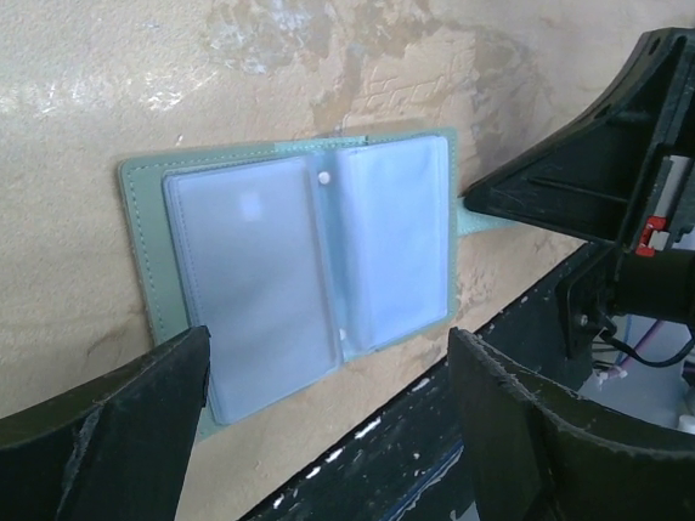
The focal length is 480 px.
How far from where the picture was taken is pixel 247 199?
173mm

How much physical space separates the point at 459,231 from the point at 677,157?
0.110 meters

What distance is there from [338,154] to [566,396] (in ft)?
0.438

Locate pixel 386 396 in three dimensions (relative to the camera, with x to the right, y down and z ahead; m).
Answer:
(0.021, 0.073, 0.253)

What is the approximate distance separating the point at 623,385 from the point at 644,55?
15.52 inches

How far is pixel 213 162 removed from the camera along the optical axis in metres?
0.171

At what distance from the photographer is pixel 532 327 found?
1.140 feet

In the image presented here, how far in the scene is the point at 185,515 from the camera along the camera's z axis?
0.183 meters

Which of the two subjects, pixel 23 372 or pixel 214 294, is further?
pixel 214 294

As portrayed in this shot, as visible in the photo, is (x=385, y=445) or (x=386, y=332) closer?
(x=386, y=332)

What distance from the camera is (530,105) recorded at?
0.309 m

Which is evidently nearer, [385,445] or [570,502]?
[570,502]

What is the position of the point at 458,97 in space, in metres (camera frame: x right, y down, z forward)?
(0.061, -0.089, 0.259)

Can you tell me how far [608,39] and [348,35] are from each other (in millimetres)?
282

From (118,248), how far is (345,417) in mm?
136

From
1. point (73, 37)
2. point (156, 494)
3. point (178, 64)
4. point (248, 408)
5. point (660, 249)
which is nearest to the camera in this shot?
point (156, 494)

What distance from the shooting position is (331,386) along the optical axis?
225mm

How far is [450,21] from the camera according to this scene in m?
0.245

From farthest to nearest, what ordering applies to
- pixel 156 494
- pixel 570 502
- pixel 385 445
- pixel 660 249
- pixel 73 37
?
pixel 385 445
pixel 660 249
pixel 73 37
pixel 156 494
pixel 570 502

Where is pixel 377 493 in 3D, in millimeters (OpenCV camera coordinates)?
(16, 126, 254)

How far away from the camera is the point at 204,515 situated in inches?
7.44

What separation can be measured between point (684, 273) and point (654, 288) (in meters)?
0.024

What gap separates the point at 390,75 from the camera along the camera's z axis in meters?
0.223
